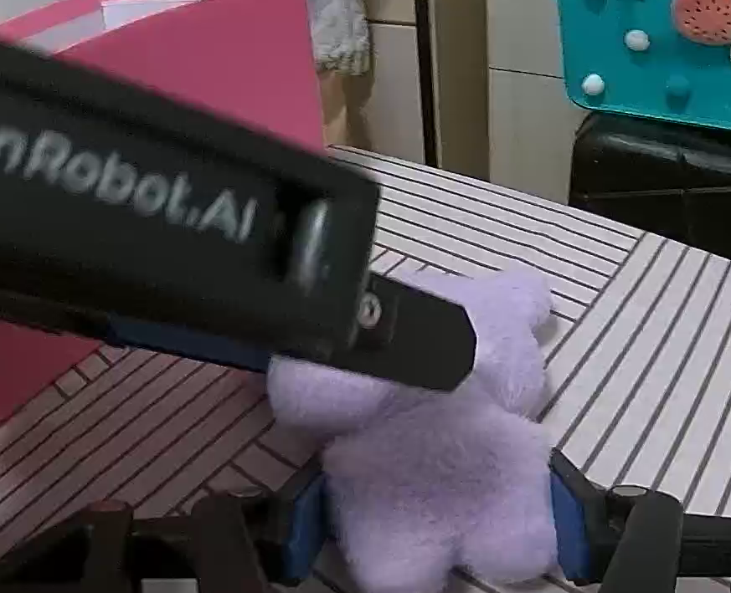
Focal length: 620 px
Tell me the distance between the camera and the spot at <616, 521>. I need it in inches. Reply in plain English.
Approximately 3.7 in.
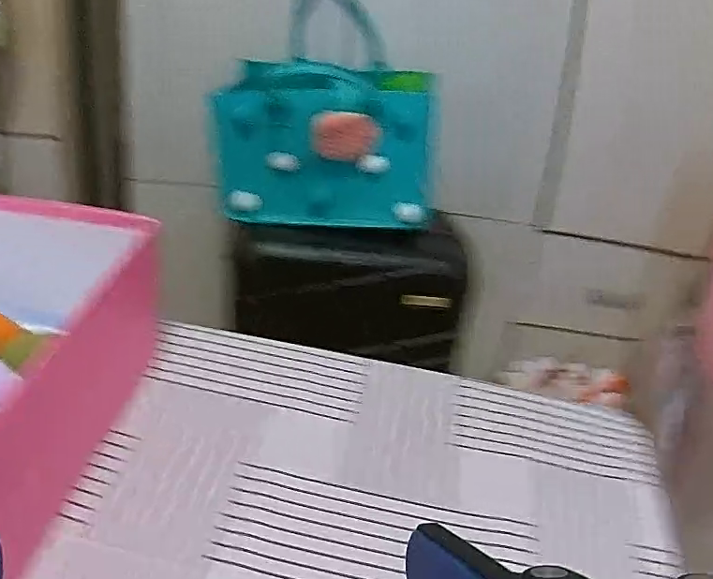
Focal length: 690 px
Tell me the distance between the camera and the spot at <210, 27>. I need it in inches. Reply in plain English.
Approximately 40.3 in.
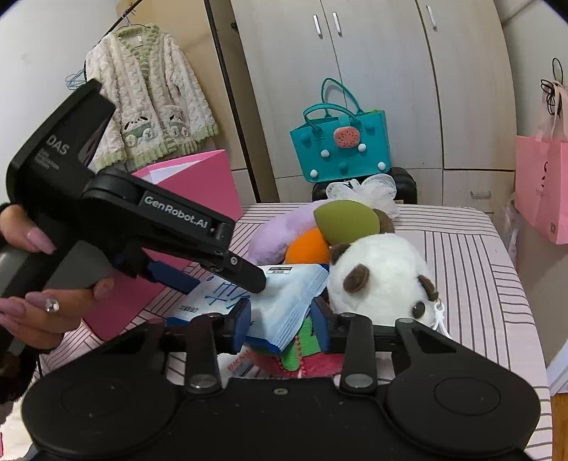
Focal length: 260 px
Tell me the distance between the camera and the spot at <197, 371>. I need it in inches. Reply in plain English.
Approximately 2.4 in.
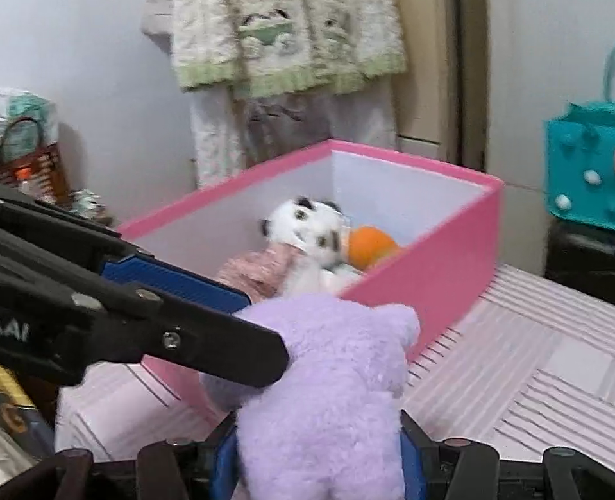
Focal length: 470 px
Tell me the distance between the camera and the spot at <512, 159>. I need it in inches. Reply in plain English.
Approximately 41.1 in.
